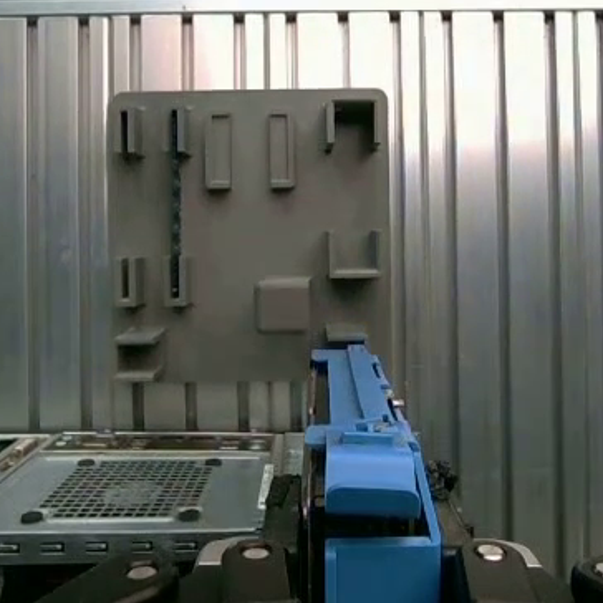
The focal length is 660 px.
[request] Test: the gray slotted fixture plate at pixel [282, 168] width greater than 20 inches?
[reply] No.
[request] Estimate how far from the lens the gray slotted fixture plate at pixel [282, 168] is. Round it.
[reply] 0.48 metres.
